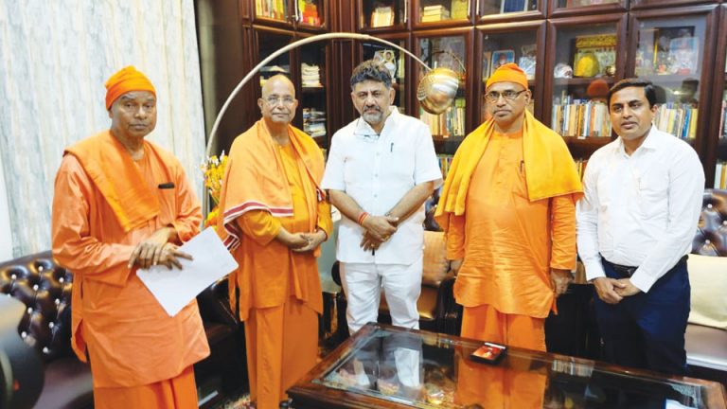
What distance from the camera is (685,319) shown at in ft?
6.56

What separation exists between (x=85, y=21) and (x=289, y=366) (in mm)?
1958

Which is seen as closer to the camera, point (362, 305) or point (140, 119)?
point (140, 119)

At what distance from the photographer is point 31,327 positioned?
7.18 ft

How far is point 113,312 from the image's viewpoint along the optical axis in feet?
5.72

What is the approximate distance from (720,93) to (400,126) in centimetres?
197

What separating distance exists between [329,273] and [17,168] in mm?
1876

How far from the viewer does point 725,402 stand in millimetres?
1562

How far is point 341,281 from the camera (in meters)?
2.74

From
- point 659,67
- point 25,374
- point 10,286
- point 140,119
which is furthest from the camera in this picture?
point 659,67

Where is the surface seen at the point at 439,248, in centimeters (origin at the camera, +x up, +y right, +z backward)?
(-24, 41, -297)

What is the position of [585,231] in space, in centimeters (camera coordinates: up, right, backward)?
(-11, 88, -216)

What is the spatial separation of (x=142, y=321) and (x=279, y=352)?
760 millimetres

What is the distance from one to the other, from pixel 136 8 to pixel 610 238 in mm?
2608

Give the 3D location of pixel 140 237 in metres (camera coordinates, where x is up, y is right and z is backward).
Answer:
(-0.11, -0.72, -1.77)

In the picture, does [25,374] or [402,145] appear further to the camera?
[402,145]

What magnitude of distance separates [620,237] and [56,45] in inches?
104

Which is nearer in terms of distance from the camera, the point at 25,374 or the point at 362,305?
the point at 25,374

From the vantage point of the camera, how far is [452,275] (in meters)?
2.78

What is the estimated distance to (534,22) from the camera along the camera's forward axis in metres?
3.45

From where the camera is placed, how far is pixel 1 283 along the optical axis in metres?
2.18

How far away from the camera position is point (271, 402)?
94.3 inches

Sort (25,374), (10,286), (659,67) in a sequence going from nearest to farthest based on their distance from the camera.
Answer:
1. (25,374)
2. (10,286)
3. (659,67)
